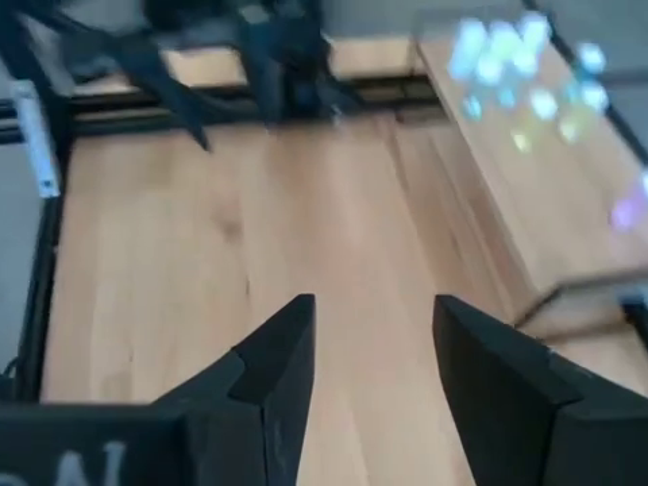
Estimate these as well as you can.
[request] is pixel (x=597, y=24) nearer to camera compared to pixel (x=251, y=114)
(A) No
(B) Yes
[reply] A
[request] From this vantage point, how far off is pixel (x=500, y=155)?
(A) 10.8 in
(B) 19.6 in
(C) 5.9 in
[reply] B
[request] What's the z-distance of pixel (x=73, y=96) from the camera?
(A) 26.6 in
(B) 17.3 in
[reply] A
